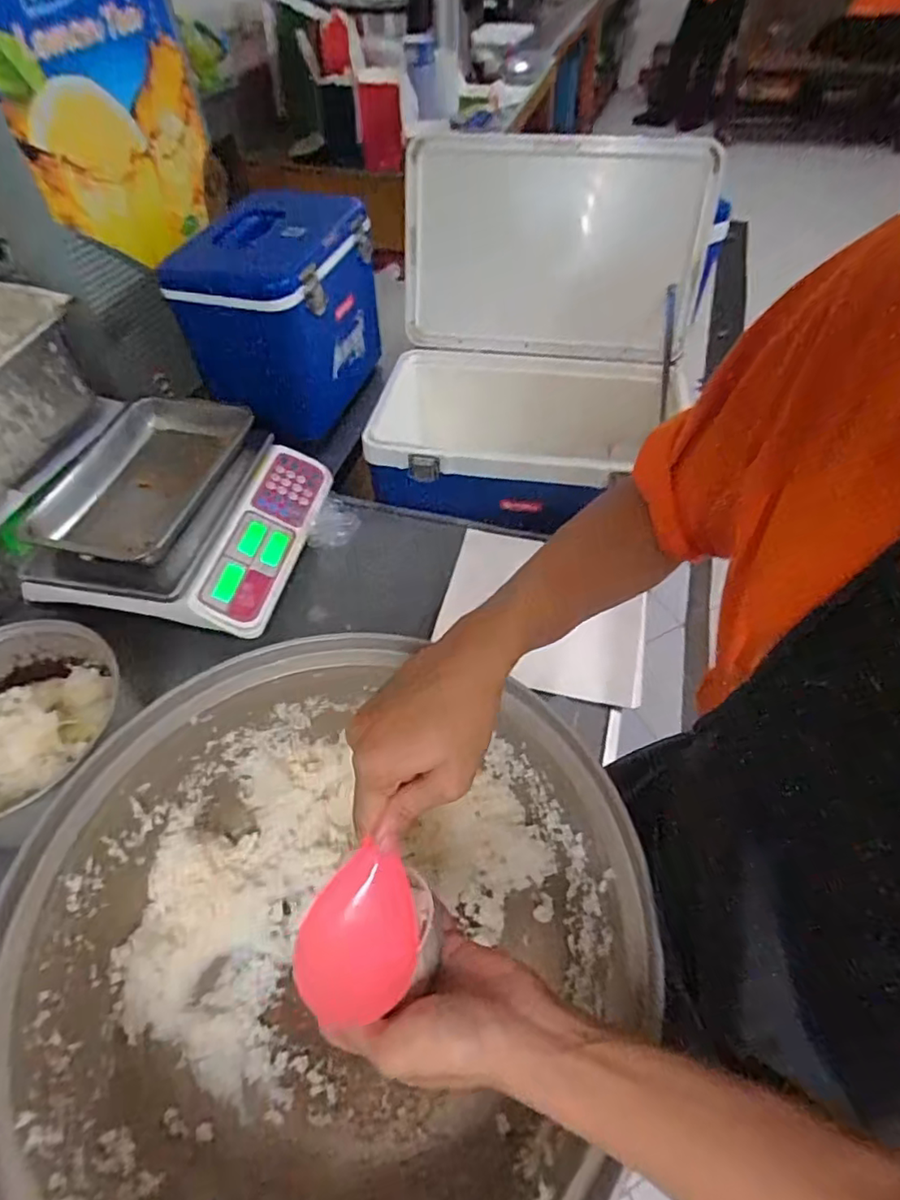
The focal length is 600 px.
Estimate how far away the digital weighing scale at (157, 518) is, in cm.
85.9
